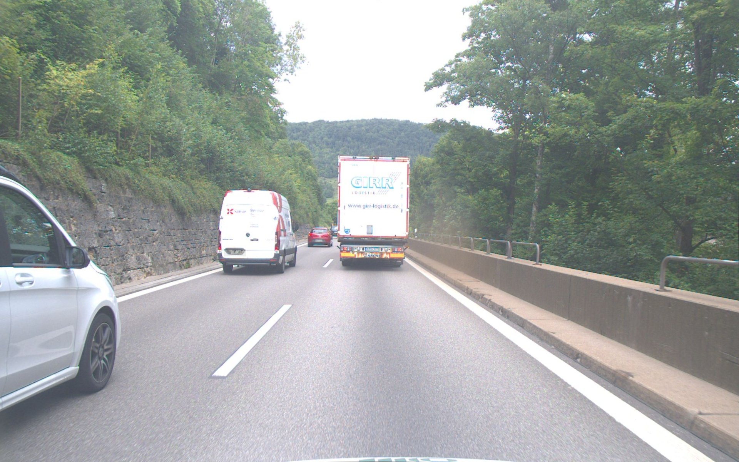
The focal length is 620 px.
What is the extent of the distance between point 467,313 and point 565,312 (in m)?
1.94

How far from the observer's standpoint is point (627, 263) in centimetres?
2455

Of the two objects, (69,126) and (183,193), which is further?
(183,193)

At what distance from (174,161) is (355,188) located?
684 centimetres

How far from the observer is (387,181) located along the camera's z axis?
70.6ft

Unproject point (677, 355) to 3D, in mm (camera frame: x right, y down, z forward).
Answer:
(3171, 1283, 6521)

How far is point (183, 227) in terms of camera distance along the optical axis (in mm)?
21746

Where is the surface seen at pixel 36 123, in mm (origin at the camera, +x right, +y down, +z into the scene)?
(-6914, -2011, 12687)

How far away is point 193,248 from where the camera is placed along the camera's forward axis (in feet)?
73.1

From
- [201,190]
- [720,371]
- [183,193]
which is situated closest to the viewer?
[720,371]

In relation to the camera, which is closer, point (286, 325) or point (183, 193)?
point (286, 325)

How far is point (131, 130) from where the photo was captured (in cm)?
1923

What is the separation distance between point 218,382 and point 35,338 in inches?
81.5

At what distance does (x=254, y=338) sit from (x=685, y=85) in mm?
21491

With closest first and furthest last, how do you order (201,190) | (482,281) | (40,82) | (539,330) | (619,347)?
(619,347)
(539,330)
(40,82)
(482,281)
(201,190)

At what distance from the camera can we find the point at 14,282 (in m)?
4.31

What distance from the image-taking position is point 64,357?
4.88m

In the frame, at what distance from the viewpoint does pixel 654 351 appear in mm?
7049

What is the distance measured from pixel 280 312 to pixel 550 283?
4.81 m

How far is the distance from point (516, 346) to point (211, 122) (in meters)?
25.3

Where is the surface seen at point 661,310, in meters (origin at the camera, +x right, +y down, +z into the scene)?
(3.19, 0.89, 6.94)

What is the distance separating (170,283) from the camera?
638 inches

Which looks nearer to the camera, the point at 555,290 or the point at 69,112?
the point at 555,290
